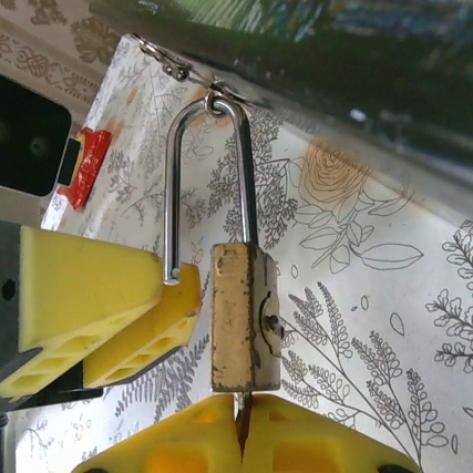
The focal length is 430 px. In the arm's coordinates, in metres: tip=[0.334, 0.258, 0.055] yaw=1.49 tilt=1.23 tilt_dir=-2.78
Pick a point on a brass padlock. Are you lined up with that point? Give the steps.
Brass padlock: pixel (245, 319)
Where the gripper would land if lowered straight down: (364, 436)
Gap right in the picture ≈ 0.020 m (measured parallel to the ground, though from here the point appears left of the landing spot)
Gap up in the picture ≈ 0.011 m
Picture right, in the arm's axes = (cos(yaw), sin(yaw)) = (cos(1.49), sin(1.49)) = (0.081, 0.997)
Picture up, in the arm's axes = (-sin(yaw), cos(yaw)) = (-0.997, 0.081)
Move = gap right × picture right + gap up × picture up = 0.020 × (0.081, 0.997) + 0.011 × (-0.997, 0.081) = (-0.009, 0.021) m
Target = tip + move = (0.334, 0.258) + (-0.009, 0.021) = (0.325, 0.279) m
Length of the move = √((-0.009)² + 0.021²) = 0.023 m
Lined up (within 0.02 m)? 0.023 ≥ 0.02, so no
